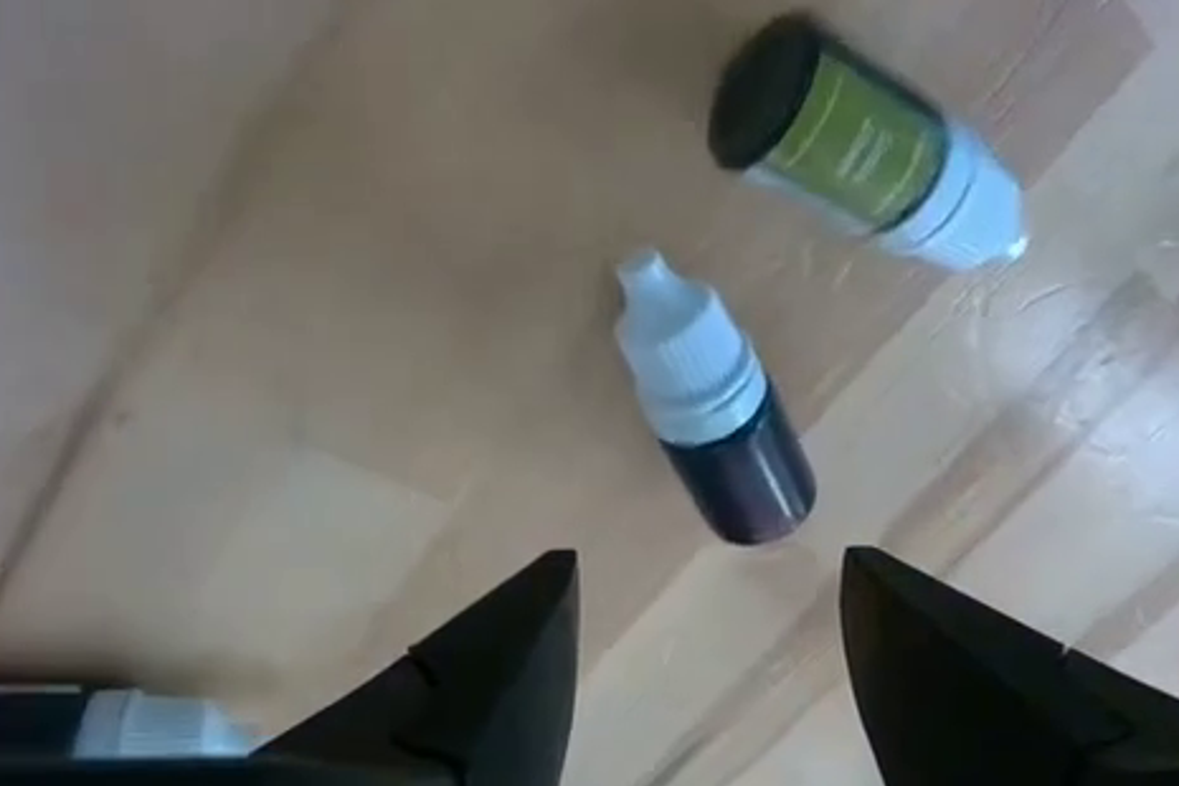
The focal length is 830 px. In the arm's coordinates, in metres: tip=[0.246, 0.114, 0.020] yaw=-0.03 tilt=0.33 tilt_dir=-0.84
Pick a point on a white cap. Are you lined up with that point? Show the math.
White cap: at (685, 346)
Where the gripper would land: (688, 508)
Offset right in the image ≈ -0.002 m
Offset up in the image ≈ 0.028 m
Image right, in the arm's axes = (cos(yaw), sin(yaw)) = (cos(-0.03), sin(-0.03)) = (1.000, -0.030)
Image up, in the arm's axes = (-sin(yaw), cos(yaw)) = (0.030, 1.000)
Move = offset right × image right + offset up × image up = -0.002 × (1.000, -0.030) + 0.028 × (0.030, 1.000) = (-0.001, 0.028) m
Target = tip + move = (0.246, 0.114) + (-0.001, 0.028) = (0.245, 0.142) m
Distance to move = √((-0.001)² + 0.028²) = 0.028 m
Lined up (within 0.02 m)? 0.028 ≥ 0.02, so no
